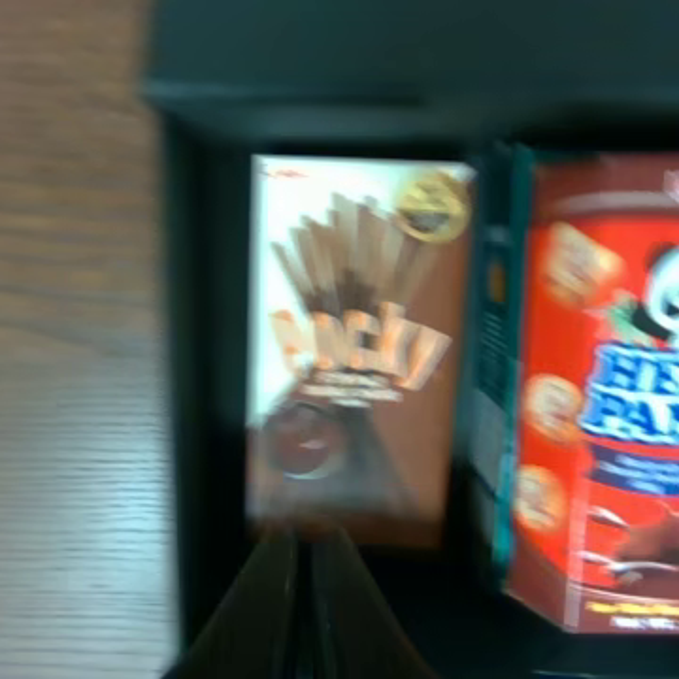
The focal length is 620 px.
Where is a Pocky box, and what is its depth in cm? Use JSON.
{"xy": [359, 219], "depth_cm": 22.2}
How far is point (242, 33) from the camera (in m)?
0.169
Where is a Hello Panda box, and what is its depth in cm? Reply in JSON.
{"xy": [672, 238], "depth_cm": 16.2}
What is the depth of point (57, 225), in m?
0.251
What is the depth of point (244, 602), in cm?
6.8
